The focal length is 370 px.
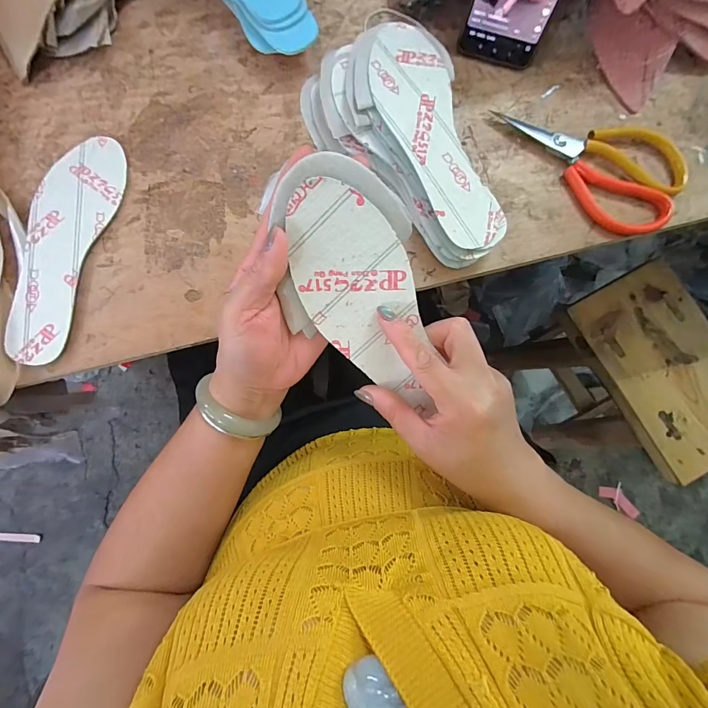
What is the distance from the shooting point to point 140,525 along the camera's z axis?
11.05 inches

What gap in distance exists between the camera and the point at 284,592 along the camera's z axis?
0.680ft

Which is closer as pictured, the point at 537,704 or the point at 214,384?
the point at 537,704

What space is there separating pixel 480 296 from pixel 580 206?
0.74 meters

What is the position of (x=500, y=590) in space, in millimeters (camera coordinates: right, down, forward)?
(74, 120, 192)

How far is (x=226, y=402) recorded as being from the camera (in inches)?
10.66

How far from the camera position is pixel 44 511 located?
96.6cm

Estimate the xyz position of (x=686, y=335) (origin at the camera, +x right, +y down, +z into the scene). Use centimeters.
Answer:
(54.0, -3.2, 61.8)

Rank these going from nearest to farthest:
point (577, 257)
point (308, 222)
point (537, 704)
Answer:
point (537, 704) → point (308, 222) → point (577, 257)

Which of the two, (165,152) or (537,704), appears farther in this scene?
(165,152)

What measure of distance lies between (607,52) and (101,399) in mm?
1248

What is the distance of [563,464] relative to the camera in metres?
1.05

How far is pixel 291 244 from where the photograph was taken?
0.726 feet

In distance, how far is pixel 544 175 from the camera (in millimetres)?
364

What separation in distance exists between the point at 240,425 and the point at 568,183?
37.8 centimetres

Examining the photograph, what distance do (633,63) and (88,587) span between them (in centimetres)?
68.5

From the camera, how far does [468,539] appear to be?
8.77 inches

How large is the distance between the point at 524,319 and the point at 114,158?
881 millimetres

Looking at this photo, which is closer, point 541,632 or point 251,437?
point 541,632

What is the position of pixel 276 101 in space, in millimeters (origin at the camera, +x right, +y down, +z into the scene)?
(-81, -259, 366)

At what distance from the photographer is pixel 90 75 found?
361 mm

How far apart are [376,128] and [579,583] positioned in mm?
369

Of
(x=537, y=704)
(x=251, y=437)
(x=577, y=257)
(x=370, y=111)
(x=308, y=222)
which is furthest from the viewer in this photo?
(x=577, y=257)
